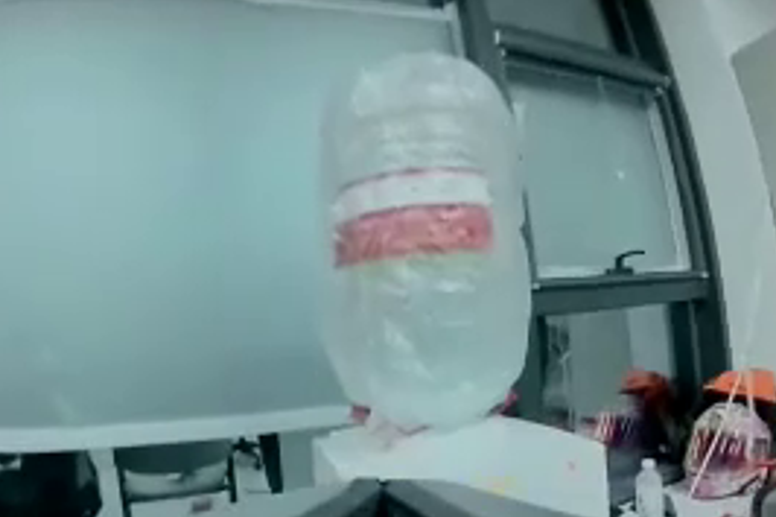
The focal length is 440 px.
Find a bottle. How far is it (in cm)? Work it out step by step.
Position in the image: (427, 276)
Edge pixels: (424, 51), (424, 427)
Apparent size = 427 - 51 = 376 px
True size: about 43.1 cm
Depth = focal length * true size / apparent size = 440 * 43.1 / 376 = 50.4 cm
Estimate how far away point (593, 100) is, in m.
1.49
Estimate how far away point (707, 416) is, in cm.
118.4
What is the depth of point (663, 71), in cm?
154.7
